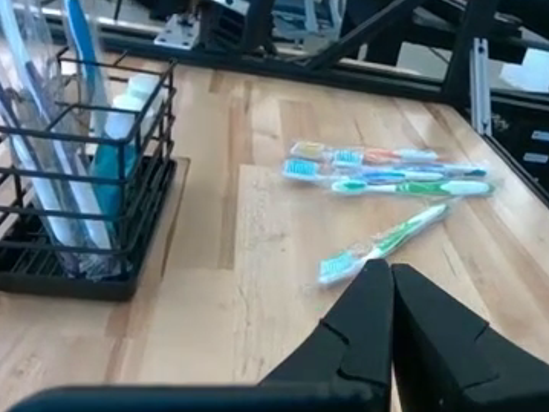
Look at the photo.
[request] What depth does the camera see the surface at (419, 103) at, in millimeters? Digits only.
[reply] 728
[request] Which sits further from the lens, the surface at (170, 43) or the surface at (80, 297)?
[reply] surface at (170, 43)
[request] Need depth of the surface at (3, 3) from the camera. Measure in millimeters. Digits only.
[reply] 260
